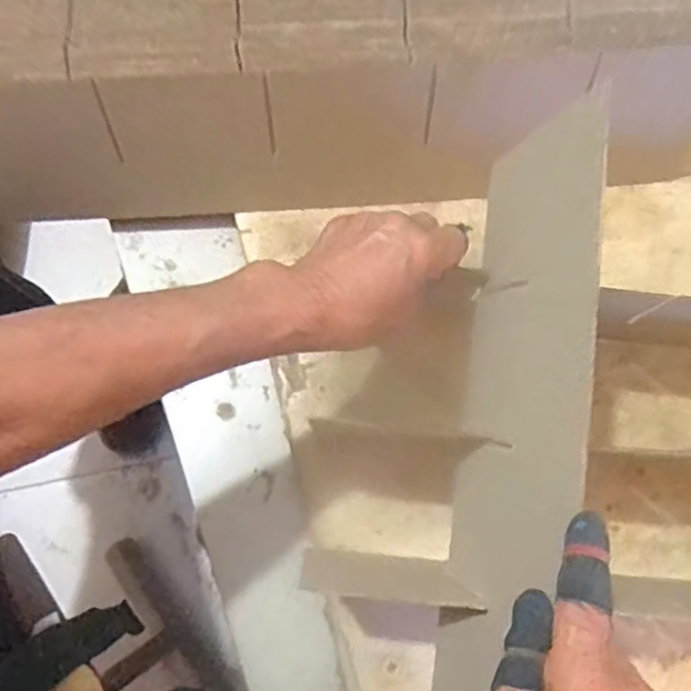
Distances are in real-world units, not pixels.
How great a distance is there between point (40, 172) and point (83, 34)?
110mm

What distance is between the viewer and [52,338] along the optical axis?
304 millimetres

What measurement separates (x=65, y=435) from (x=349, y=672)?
0.304 metres

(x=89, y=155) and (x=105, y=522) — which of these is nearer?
(x=89, y=155)

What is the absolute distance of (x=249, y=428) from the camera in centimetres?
55.4

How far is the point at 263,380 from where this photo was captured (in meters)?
0.564

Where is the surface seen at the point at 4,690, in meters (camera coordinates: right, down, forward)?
(-0.190, 0.192, 0.371)

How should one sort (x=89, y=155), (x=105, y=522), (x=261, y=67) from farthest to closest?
(x=105, y=522) > (x=89, y=155) > (x=261, y=67)

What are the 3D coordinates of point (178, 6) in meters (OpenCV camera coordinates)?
(-0.116, -0.235, 0.486)

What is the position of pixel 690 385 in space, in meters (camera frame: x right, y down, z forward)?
(0.289, 0.034, 0.571)

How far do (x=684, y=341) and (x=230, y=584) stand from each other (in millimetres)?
406

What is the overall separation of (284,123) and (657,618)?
461mm

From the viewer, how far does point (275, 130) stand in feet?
1.702

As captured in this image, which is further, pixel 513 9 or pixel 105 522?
pixel 105 522

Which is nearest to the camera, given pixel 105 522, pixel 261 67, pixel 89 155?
pixel 261 67

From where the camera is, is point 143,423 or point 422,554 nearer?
point 422,554

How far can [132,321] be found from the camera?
1.035 feet

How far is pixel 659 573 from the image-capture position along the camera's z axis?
504 mm

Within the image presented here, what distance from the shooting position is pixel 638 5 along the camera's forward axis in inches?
19.65

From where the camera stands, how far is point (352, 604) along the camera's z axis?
0.506 metres

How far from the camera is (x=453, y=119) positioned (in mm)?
520

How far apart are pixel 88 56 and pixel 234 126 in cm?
10.7

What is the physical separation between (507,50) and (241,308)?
28.5 cm
